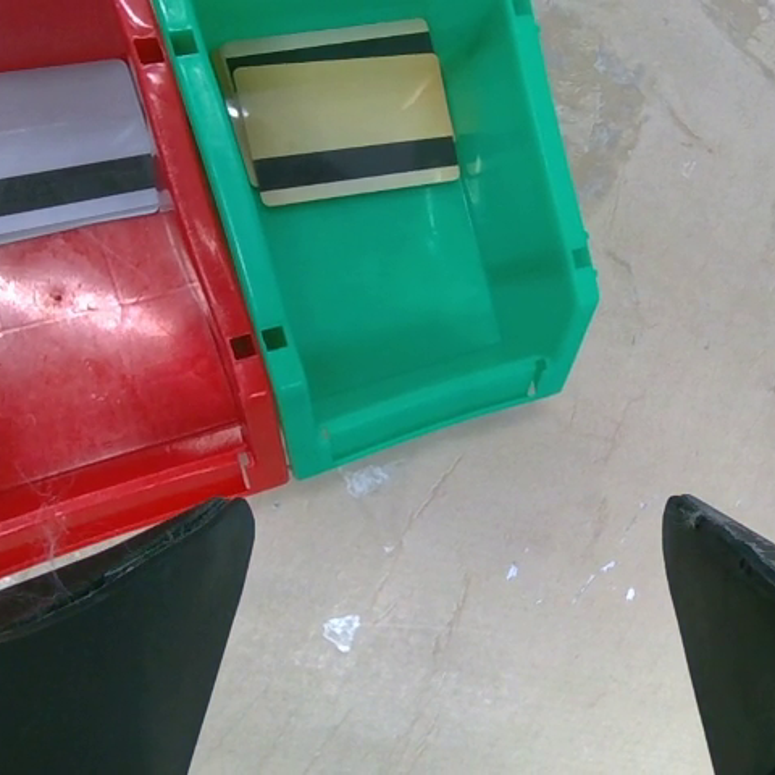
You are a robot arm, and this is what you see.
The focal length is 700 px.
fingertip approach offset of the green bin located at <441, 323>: 156 mm.
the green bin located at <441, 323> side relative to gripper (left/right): Left.
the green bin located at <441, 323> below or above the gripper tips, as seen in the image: Above.
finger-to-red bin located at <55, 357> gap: 197 mm.
